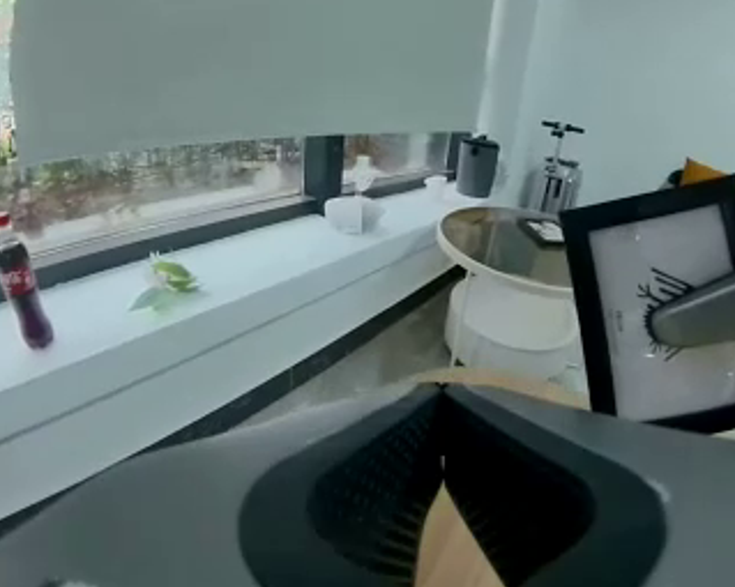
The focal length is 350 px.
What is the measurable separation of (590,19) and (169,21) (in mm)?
2545

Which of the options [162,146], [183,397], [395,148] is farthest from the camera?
[395,148]

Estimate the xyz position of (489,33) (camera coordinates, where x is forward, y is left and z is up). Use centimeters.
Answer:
(128.1, -53.9, 123.2)

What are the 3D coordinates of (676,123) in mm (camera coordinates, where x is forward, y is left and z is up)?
(1518, -1999, 1058)

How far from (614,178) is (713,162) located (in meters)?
0.71

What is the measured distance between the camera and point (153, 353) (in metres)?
0.66

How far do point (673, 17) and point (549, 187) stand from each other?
154.0 centimetres

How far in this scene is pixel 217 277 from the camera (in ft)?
2.67

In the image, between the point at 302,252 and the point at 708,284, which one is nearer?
the point at 708,284

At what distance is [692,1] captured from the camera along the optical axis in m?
1.08

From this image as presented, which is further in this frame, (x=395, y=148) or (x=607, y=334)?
(x=395, y=148)

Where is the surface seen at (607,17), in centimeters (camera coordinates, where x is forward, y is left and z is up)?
(149.6, -155.9, 183.9)

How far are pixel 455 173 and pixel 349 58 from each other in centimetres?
99.0

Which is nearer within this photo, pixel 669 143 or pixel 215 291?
pixel 215 291

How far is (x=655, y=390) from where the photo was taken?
15.0 centimetres

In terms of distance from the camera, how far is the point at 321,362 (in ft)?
3.59

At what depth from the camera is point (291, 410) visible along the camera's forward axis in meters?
1.00

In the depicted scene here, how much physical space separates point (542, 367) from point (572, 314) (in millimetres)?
250

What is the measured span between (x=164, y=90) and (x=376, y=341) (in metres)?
0.98

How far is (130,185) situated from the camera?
0.82 meters

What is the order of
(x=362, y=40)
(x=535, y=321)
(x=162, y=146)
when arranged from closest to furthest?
(x=162, y=146)
(x=362, y=40)
(x=535, y=321)

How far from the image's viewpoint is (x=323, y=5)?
2.427ft

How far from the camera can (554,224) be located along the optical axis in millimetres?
1067
